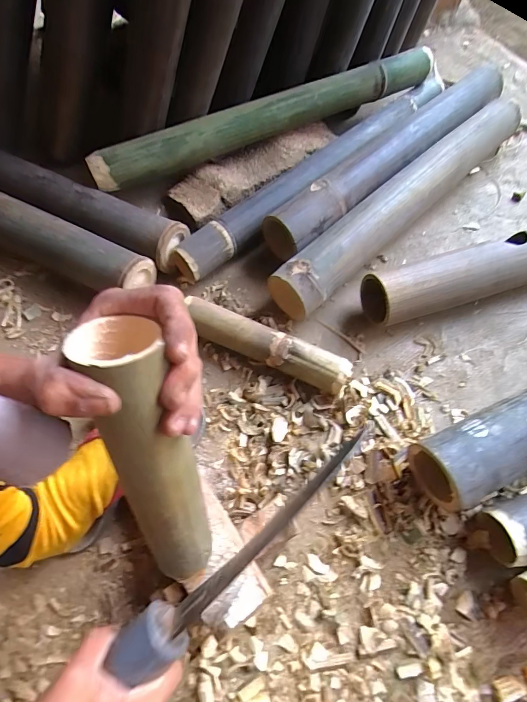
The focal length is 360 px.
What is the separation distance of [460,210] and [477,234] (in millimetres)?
49

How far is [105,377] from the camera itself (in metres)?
0.179

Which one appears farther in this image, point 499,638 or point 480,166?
point 480,166

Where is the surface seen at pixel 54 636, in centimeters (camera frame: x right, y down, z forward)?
(-22.0, 30.1, 38.4)

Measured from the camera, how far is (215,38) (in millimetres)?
588

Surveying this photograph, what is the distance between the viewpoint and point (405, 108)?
2.011 feet

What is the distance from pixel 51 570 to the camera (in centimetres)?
41.2

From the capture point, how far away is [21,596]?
1.315 ft

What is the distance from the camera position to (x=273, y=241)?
55.9cm

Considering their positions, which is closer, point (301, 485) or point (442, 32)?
point (301, 485)

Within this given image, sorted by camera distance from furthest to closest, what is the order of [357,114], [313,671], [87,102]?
[87,102], [357,114], [313,671]

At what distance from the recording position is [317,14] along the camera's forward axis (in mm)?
483

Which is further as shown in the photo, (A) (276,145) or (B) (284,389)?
(A) (276,145)

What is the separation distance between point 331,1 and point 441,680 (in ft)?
2.620

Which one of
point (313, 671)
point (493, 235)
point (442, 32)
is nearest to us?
point (313, 671)

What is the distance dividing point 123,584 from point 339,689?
25.0 centimetres

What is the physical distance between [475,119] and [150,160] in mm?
529

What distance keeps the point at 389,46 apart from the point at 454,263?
39.5cm

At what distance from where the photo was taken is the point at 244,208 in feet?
1.842

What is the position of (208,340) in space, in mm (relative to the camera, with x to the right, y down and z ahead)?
(-79, -15, 524)

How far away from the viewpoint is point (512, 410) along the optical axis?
40.5cm

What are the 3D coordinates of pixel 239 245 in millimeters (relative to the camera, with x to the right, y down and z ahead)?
(-39, -167, 576)

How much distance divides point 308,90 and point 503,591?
73.4 cm
